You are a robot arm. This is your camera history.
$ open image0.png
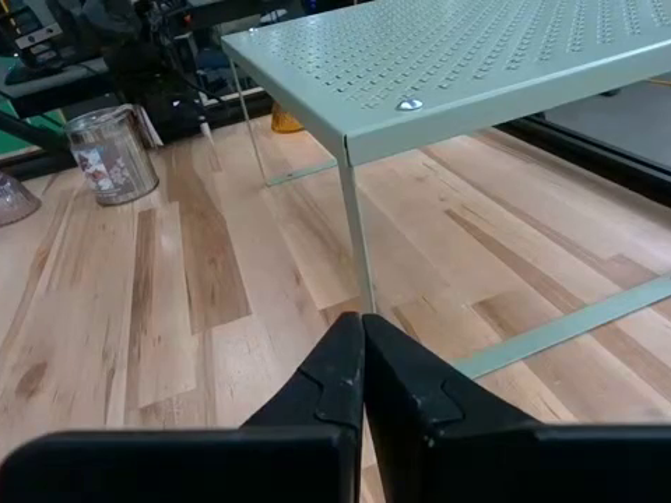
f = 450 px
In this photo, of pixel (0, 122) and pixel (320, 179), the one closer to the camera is pixel (320, 179).
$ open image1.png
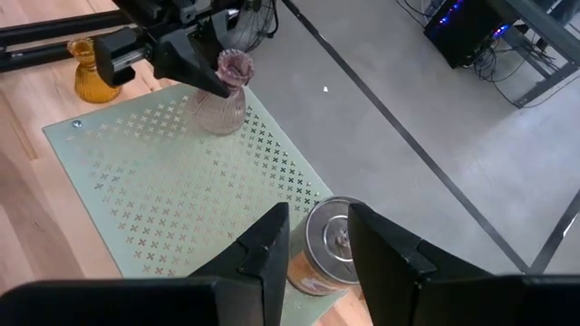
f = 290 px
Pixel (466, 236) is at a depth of 65.1 inches.
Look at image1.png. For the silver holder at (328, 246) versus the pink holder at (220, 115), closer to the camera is the silver holder.
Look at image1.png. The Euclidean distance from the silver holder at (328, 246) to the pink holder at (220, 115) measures 7.4 inches.
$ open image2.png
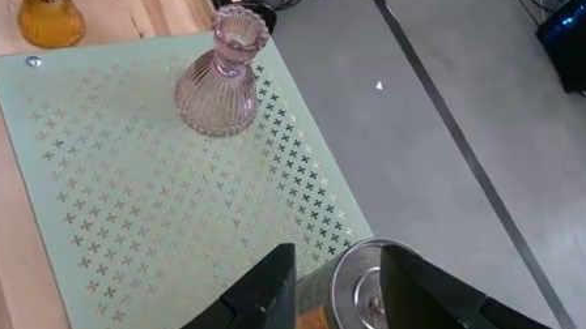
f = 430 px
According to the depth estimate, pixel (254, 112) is 14.2 inches from the camera.
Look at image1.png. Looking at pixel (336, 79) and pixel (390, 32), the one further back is pixel (390, 32).
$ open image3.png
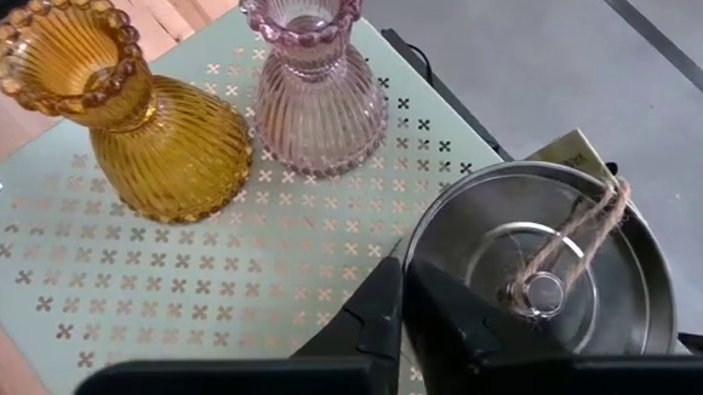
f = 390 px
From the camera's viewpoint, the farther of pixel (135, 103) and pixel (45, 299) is pixel (45, 299).
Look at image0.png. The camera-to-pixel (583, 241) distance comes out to 12.9 inches.
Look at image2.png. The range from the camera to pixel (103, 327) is 10.2 inches.
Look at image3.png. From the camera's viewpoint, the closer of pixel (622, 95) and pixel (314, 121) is pixel (314, 121).
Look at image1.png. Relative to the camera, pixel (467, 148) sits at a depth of 79.3 inches.
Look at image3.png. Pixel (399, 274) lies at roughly 3.7 inches from the camera.
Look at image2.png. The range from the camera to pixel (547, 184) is 78.2 inches.
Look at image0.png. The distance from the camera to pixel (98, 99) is 38.9 inches.
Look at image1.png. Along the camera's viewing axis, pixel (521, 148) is 86.1 inches out.
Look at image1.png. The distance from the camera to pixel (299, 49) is 79.1 inches.
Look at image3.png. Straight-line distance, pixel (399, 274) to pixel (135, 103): 4.2 inches.
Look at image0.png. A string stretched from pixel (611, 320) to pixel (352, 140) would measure 8.1 inches.
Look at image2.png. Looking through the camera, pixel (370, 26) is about 80.7 inches away.
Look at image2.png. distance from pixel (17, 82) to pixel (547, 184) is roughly 86.7 inches
